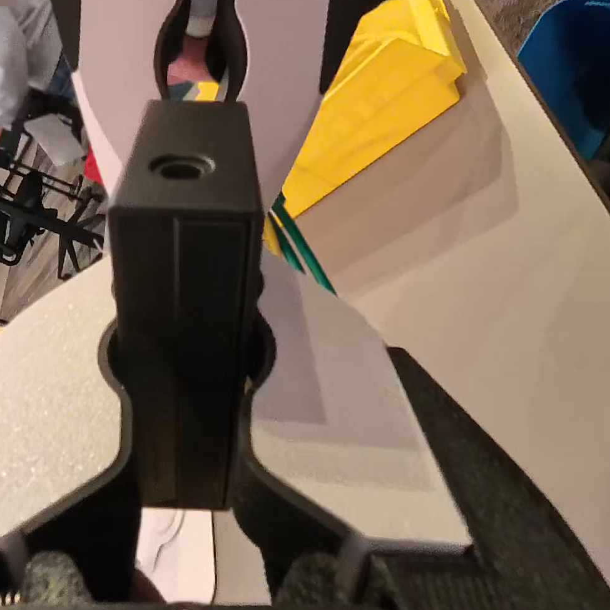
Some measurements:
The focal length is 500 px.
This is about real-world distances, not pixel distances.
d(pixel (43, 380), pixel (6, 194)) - 394.4 centimetres
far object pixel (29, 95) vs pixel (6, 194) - Pixel (6, 194)
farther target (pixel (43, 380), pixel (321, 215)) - Pixel (321, 215)
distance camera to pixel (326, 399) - 8.5 centimetres
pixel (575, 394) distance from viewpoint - 34.0 centimetres
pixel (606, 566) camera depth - 30.6 centimetres
